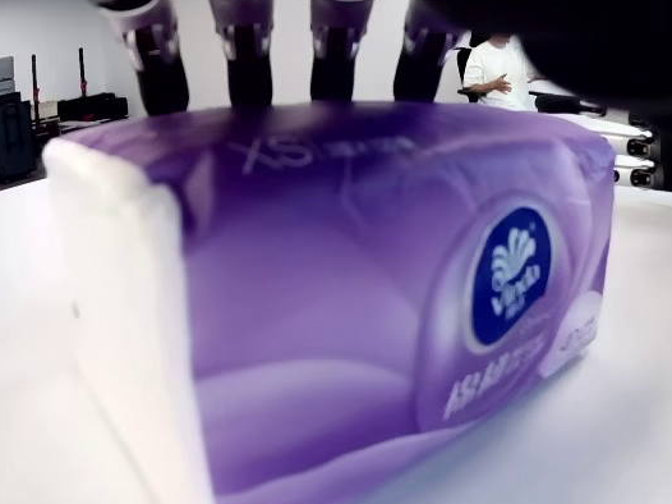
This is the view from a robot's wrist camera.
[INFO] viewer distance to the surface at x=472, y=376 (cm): 10
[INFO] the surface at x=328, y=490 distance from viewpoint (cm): 8
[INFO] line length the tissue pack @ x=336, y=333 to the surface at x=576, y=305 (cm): 8
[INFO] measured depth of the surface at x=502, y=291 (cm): 9
